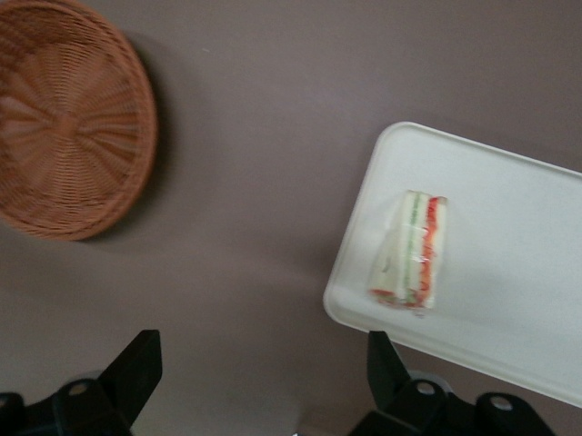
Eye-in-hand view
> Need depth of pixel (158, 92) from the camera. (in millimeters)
458
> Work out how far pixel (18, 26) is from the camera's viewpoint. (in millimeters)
434
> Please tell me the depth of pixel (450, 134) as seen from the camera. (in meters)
0.412
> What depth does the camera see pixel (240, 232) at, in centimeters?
47.3
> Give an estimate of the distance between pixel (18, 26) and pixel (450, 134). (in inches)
21.3
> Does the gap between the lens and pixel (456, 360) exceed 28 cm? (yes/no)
Yes.
